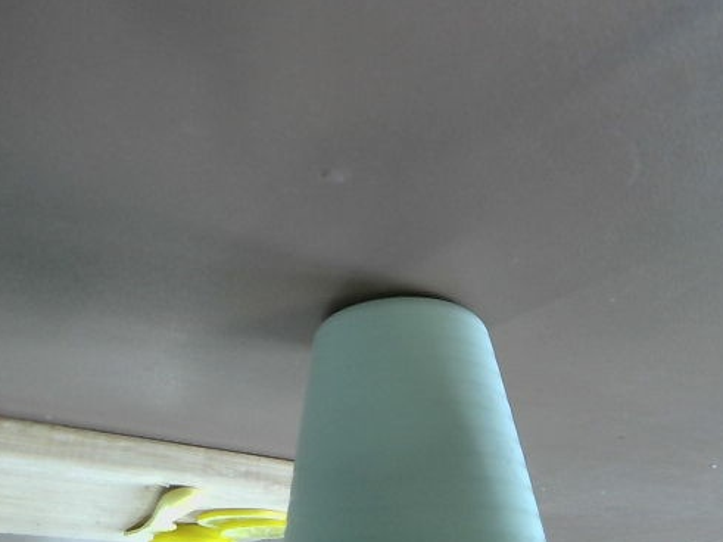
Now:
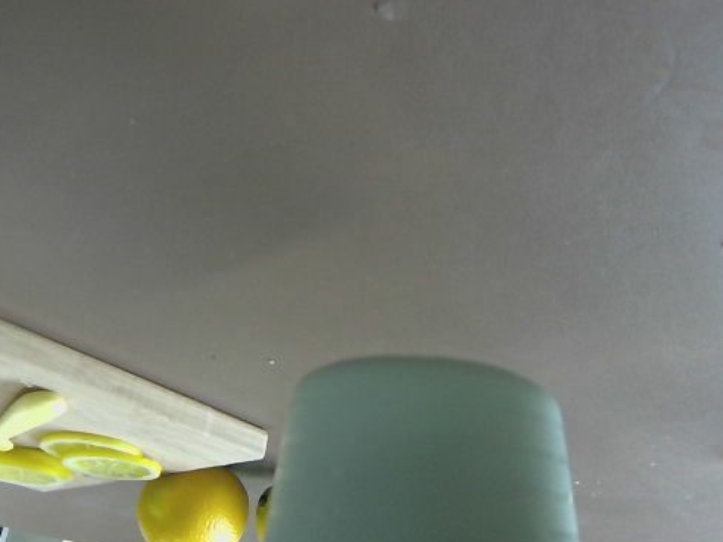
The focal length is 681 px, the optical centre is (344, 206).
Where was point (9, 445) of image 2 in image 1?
[173, 526]
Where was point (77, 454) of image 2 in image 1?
[231, 526]
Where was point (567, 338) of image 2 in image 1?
[658, 368]
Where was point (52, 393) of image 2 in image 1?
[189, 488]
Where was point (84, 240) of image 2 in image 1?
[166, 375]
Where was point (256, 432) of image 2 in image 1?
hidden
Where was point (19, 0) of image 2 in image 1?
[29, 236]
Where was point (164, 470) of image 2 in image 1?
hidden
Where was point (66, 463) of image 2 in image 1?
[225, 533]
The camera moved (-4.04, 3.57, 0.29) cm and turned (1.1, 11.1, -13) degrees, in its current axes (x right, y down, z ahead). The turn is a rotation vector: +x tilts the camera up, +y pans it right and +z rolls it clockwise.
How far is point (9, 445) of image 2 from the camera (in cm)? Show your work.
In image 1: (173, 526)
Lens distortion: small
Without the rotation = (173, 526) rotated by (-1.1, -11.1, 13) degrees = (-56, 503)
Parallax in x = -56 − 9 = -65 px
Pixels from centre = -56 − 344 = -400 px
Depth = (focal length × move right − pixels from centre × move ahead) / parallax = (681 × (-4.04) − (-400) × 0.29) / (-65) = (-2751.24 − (-116)) / (-65) = -2635.24 / (-65) = 40.5 cm
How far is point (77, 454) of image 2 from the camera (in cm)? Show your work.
In image 1: (231, 526)
Lens distortion: small
Without the rotation = (231, 526) rotated by (-1.1, -11.1, 13) degrees = (11, 511)
Parallax in x = 11 − 77 = -66 px
Pixels from centre = 11 − 344 = -333 px
Depth = (focal length × move right − pixels from centre × move ahead) / parallax = (681 × (-4.04) − (-333) × 0.29) / (-66) = (-2751.24 − (-96.57)) / (-66) = -2654.67 / (-66) = 40.2 cm
